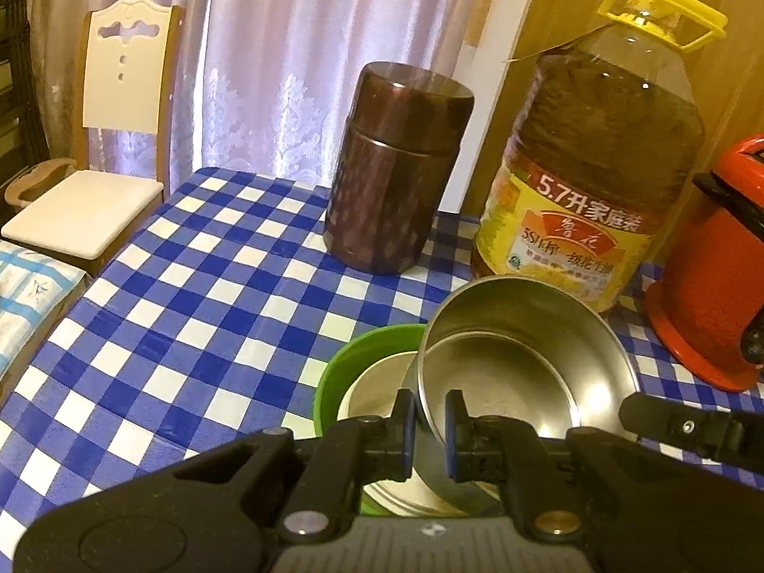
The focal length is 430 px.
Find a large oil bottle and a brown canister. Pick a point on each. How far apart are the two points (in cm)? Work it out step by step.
Large oil bottle: pixel (592, 178), depth ≈ 31.4 cm
Brown canister: pixel (395, 173), depth ≈ 37.6 cm
Offset across the image ≈ 16.1 cm
Depth offset = 37.6 − 31.4 = 6.2 cm
Distance = √(offset across the image² + depth offset²) = √(16.1² + 6.2²) = 17.3 cm
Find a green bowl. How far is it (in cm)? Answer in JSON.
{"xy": [351, 356], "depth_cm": 25.2}
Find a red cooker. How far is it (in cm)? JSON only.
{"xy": [755, 275], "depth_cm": 34.8}
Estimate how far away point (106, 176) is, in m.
0.987
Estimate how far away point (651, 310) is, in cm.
49.4
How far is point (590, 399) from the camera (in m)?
0.201
